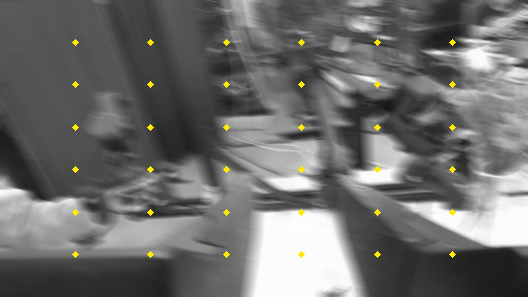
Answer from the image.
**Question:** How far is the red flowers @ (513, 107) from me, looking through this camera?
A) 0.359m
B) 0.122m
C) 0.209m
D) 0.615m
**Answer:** A) 0.359m

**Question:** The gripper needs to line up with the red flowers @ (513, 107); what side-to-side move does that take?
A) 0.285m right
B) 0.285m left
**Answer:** A) 0.285m right

